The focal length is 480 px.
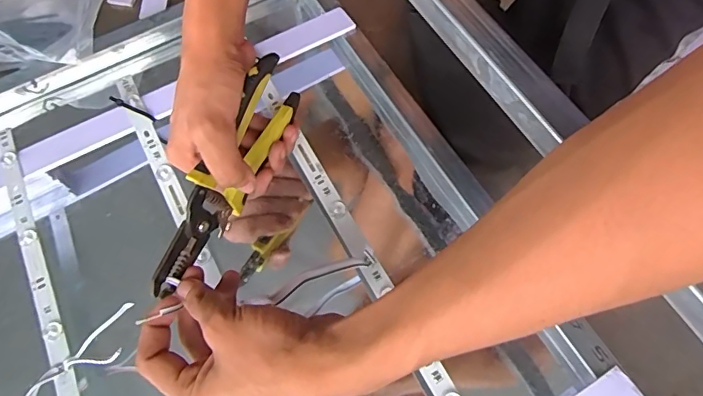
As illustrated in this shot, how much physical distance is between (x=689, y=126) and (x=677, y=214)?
2.8cm

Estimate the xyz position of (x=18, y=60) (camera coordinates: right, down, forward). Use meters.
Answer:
(-0.310, -0.128, 0.443)

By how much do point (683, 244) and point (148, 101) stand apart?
39.1 centimetres

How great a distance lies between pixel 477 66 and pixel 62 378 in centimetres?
32.5

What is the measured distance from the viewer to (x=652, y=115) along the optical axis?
0.524 feet

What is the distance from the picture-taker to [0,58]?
17.35 inches

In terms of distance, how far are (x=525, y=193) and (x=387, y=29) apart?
33.5 cm

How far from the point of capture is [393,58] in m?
0.464

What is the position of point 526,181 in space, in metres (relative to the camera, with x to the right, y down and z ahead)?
(0.074, -0.007, 0.200)

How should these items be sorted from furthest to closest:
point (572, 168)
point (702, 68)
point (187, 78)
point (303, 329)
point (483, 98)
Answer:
point (483, 98) > point (187, 78) > point (303, 329) > point (572, 168) > point (702, 68)

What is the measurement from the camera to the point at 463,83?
1.332 ft

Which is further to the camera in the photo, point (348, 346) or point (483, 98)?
point (483, 98)

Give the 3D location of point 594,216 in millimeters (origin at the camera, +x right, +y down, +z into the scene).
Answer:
(84, 6, 164)

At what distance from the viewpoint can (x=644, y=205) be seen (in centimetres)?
15.3

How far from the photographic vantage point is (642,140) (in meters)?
0.159

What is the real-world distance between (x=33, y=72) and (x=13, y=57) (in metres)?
0.027

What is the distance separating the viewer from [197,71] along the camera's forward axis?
299 millimetres

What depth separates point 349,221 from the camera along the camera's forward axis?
1.187 ft

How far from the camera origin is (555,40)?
40.8 centimetres

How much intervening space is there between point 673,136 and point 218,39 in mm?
254

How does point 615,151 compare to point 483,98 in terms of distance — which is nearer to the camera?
point 615,151

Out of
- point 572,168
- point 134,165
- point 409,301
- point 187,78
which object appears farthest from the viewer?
point 134,165

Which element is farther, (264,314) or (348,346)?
(264,314)
